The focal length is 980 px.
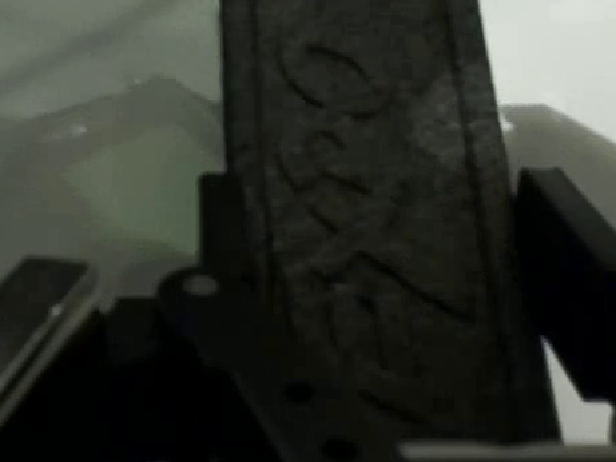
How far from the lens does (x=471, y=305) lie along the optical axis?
159 millimetres

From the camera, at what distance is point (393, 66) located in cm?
18.2

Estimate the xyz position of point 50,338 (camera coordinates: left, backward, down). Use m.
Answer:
(0.029, -0.109, 0.012)

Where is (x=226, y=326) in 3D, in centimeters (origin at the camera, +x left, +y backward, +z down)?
(0.9, -11.3, 1.1)

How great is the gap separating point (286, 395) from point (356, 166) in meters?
0.081

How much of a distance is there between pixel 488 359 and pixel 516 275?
0.015 meters

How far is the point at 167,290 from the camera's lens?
12.4cm

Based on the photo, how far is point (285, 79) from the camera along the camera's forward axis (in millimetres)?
180

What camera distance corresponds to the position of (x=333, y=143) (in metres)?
0.174

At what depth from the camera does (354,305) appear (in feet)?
0.524

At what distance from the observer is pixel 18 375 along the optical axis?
0.335 feet

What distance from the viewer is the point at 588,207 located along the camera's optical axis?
15.6 centimetres

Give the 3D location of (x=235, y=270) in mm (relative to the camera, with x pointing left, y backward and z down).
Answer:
(10, -130, 5)

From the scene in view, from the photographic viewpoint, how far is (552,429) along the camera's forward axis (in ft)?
0.499
